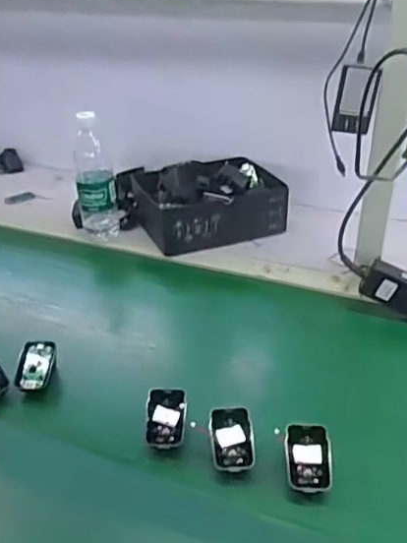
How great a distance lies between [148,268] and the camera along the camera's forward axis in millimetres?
970

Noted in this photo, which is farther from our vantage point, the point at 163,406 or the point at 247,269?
the point at 247,269

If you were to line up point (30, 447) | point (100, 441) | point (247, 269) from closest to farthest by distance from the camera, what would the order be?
point (30, 447) → point (100, 441) → point (247, 269)

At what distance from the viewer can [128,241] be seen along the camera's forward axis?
1.03 metres

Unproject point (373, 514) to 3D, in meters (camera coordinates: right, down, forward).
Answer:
(0.304, 0.436, 0.988)

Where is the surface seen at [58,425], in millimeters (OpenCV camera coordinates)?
(-205, 217, 768)

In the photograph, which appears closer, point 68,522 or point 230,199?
point 68,522

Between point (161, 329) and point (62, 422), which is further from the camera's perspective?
point (161, 329)

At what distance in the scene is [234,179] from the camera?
40.55 inches

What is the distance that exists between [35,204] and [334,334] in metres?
0.69

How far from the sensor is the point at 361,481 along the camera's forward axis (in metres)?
1.00

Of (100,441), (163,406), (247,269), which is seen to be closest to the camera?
(163,406)

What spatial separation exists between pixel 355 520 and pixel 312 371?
0.27 metres

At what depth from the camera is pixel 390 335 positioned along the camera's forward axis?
100.8 centimetres

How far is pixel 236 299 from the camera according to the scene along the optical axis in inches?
41.10

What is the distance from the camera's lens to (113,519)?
0.85 m

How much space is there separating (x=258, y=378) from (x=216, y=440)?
0.48 meters

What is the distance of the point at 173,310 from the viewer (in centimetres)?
101.3

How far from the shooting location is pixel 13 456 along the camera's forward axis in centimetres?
72.5

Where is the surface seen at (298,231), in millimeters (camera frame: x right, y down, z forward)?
(172, -72, 1005)

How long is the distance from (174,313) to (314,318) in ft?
0.87

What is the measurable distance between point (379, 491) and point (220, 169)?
65.8 centimetres

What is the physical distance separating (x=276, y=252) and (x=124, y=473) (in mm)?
444
